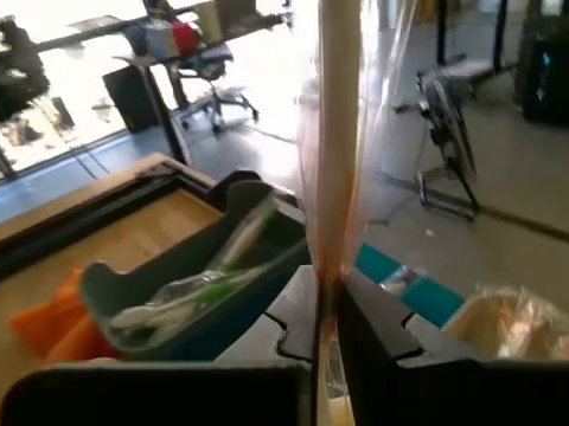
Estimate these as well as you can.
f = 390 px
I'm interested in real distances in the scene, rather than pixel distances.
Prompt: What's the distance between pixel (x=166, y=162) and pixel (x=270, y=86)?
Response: 3.53m

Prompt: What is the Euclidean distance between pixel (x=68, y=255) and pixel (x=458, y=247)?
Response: 1.48m

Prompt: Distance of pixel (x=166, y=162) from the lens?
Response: 0.67m

